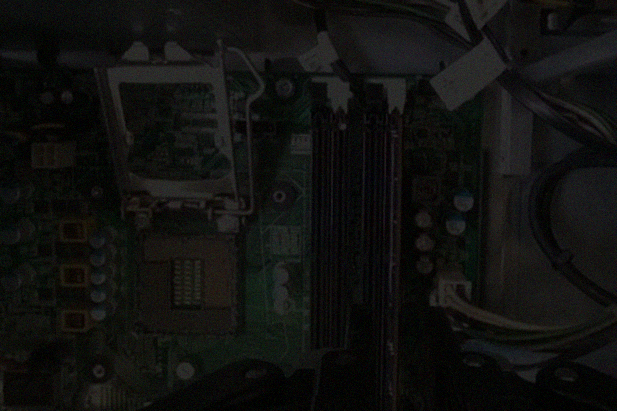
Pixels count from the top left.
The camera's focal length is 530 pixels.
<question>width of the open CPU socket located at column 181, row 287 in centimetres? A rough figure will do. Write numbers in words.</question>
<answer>four centimetres</answer>
